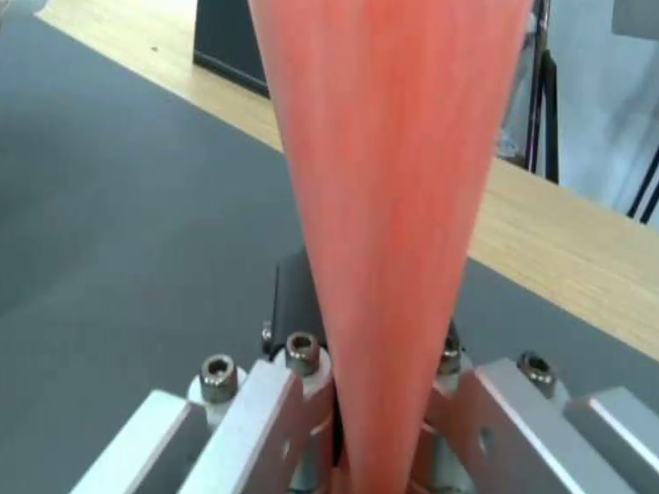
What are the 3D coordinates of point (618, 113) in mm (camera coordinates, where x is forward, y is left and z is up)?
(1999, -1336, 465)

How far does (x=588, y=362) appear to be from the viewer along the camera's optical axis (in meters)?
0.190

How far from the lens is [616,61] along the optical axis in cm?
195.7

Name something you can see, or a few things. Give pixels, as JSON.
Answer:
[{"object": "red cup wall", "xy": [395, 156]}]

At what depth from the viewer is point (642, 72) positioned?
1925mm

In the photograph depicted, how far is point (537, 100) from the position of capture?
2082 millimetres

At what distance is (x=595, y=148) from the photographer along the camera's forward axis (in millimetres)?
2074

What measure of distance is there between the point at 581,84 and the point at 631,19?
755mm

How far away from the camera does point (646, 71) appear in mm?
1921

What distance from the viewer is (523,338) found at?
7.59 inches

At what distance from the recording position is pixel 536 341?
0.633 feet

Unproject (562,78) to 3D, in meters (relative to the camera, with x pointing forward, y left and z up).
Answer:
(2.076, -1.121, 0.611)
